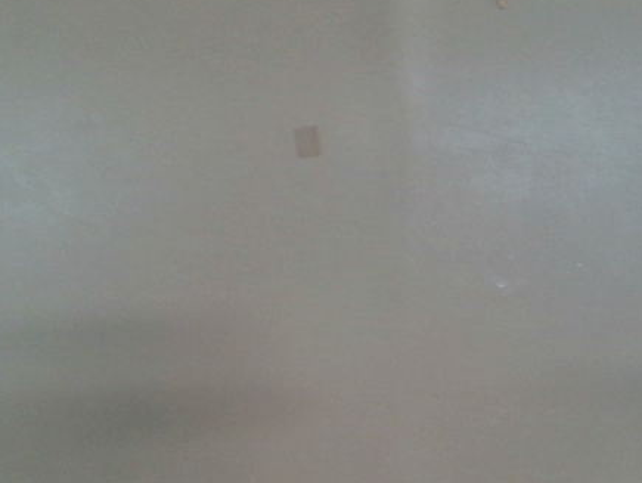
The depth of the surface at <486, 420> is 23.4in.
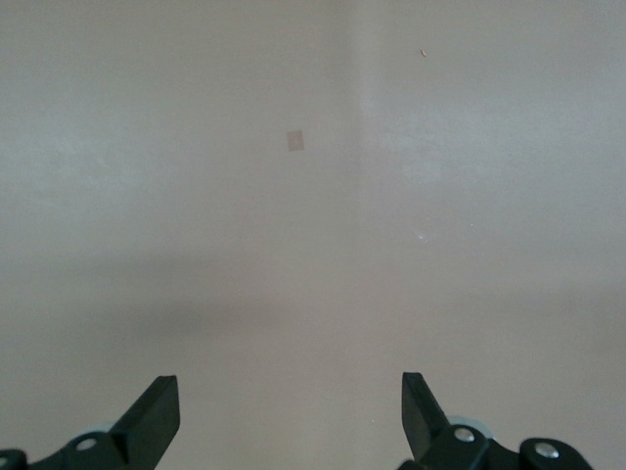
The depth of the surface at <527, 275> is 24.0in.
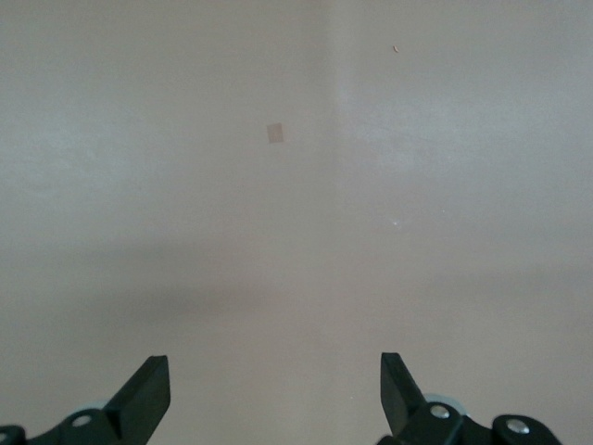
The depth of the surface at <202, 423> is 24.9in.
